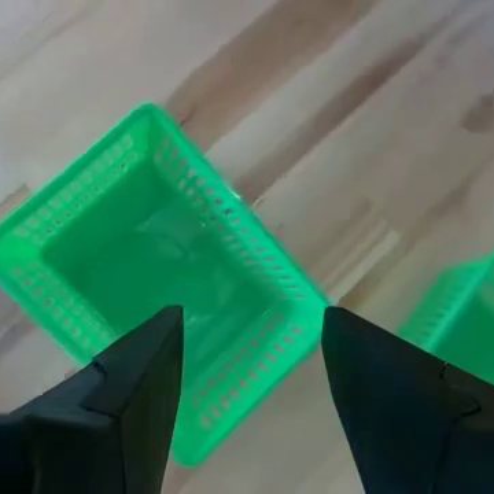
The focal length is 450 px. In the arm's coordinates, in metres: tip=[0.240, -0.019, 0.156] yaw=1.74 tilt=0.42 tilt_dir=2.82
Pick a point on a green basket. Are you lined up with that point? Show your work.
Green basket: at (137, 238)
Spot straight below the gripper: (182, 287)
Error right in the image ≈ -0.027 m
Error up in the image ≈ 0.031 m
Image right, in the arm's axes = (cos(yaw), sin(yaw)) = (cos(1.74), sin(1.74)) = (-0.168, 0.986)
Image up, in the arm's axes = (-sin(yaw), cos(yaw)) = (-0.986, -0.168)
Move = error right · image right + error up · image up = -0.027 · (-0.168, 0.986) + 0.031 · (-0.986, -0.168) = (-0.026, -0.032) m
New position = tip + move = (0.240, -0.019) + (-0.026, -0.032) = (0.214, -0.051) m
Length of the move = √((-0.026)² + (-0.032)²) = 0.041 m
Lined up (within 0.02 m)? 0.041 ≥ 0.02, so no
